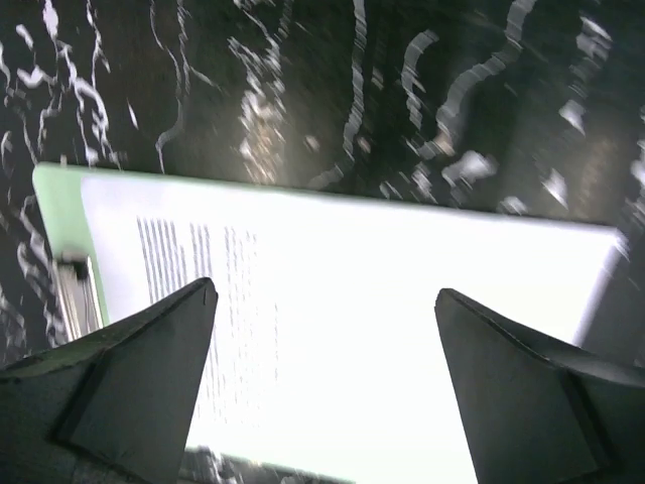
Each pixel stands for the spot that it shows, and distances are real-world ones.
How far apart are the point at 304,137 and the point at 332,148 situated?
0.015 meters

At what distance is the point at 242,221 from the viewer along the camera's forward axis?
229 millimetres

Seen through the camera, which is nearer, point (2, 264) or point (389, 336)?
point (389, 336)

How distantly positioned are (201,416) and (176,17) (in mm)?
265

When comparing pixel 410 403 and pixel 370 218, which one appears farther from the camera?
pixel 410 403

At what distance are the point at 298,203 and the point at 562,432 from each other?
0.556 ft

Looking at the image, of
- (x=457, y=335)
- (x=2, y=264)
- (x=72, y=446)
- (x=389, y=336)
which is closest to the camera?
(x=72, y=446)

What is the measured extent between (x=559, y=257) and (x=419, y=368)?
104 mm

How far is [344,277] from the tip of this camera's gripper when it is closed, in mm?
83

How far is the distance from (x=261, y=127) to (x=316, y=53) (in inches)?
1.81

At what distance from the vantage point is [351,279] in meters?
0.231

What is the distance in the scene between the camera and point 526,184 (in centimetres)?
19.4

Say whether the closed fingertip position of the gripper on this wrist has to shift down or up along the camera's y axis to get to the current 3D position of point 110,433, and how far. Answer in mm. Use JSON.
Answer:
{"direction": "down", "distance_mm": 18}

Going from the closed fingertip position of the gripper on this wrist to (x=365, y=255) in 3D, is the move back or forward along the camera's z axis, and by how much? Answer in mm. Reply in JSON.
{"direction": "forward", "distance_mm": 75}

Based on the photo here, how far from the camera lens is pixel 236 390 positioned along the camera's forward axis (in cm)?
28.0

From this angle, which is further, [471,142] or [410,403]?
[410,403]

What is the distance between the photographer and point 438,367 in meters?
0.244

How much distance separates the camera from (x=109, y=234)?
248mm

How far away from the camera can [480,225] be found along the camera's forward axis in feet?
0.676

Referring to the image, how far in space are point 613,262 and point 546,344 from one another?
0.149 metres

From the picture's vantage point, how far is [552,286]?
0.212m

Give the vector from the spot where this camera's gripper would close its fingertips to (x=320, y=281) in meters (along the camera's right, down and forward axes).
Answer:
(-0.002, 0.002, 0.086)

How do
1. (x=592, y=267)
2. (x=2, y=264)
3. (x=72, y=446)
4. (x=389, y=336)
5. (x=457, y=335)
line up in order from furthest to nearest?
(x=2, y=264) → (x=389, y=336) → (x=592, y=267) → (x=457, y=335) → (x=72, y=446)

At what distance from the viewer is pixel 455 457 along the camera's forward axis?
10.64 inches

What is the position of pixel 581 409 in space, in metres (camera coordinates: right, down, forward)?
(0.042, 0.027, 0.065)

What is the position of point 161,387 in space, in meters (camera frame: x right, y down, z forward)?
(-0.043, 0.037, 0.102)

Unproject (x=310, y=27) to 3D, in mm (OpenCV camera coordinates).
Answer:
(-7, -103, 185)
